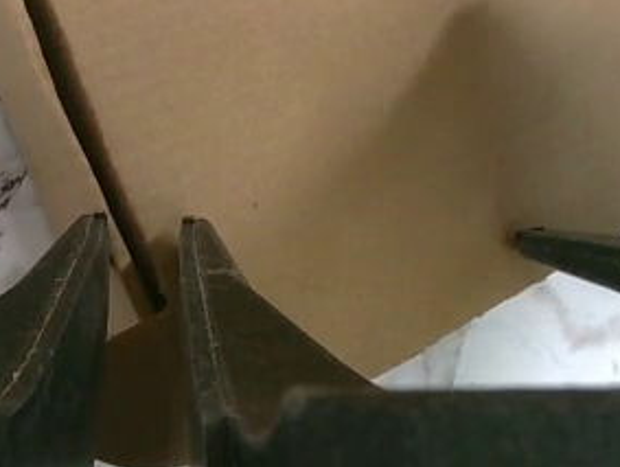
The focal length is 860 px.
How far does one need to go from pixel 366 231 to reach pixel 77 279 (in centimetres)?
7.3

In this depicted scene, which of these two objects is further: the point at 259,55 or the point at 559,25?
the point at 559,25

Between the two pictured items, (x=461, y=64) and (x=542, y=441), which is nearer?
(x=542, y=441)

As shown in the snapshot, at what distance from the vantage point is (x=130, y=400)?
5.66 inches

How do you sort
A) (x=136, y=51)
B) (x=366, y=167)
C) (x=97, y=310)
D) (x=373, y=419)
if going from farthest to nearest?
(x=366, y=167)
(x=136, y=51)
(x=97, y=310)
(x=373, y=419)

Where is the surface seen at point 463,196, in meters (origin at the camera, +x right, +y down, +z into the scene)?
(0.031, -0.008, 0.183)

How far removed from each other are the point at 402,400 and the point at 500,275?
0.156 m

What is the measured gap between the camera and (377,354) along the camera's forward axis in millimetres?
171

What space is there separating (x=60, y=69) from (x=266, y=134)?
40mm

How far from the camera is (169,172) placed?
0.487 ft

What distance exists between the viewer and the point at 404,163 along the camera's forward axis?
0.577 feet

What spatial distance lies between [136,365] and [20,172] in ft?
0.183

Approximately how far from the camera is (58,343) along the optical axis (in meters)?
0.090

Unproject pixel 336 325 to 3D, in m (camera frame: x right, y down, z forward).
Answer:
(0.004, 0.017, 0.166)

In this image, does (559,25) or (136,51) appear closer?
(136,51)

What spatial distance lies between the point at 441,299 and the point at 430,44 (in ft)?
0.171

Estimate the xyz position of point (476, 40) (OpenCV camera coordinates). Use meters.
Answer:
(0.035, -0.042, 0.188)

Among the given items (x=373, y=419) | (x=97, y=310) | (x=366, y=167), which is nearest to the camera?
(x=373, y=419)

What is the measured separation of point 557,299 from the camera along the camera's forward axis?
25.3cm

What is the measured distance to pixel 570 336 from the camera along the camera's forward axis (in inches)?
10.02

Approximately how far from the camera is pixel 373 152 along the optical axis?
6.77 inches

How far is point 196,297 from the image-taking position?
0.106 meters
